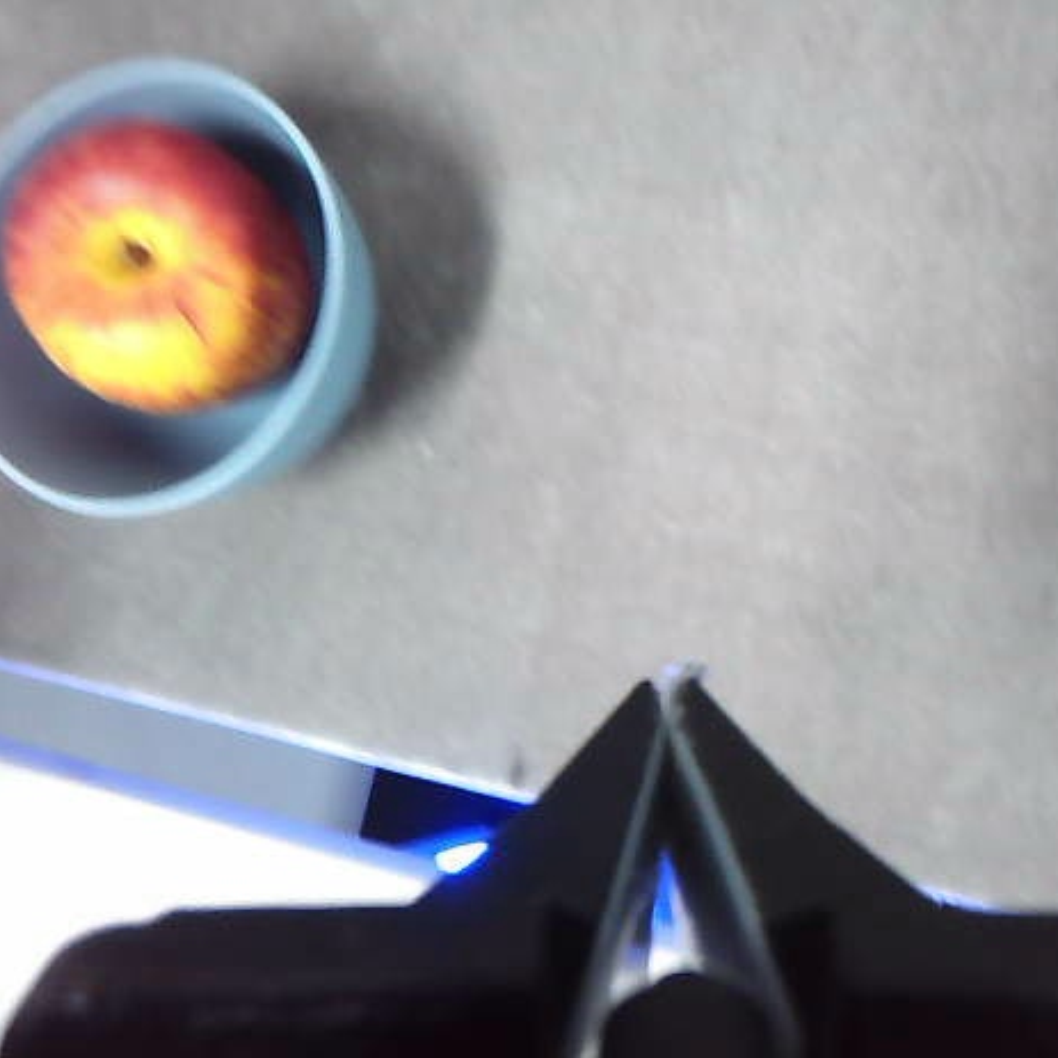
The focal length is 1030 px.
Operator: After turning this image 90 degrees to the right, is the apple in the top or bottom half?
Robot: top
Operator: To hold on to the apple for as long as possible while panning, which way should the camera go, right or left?
Robot: left
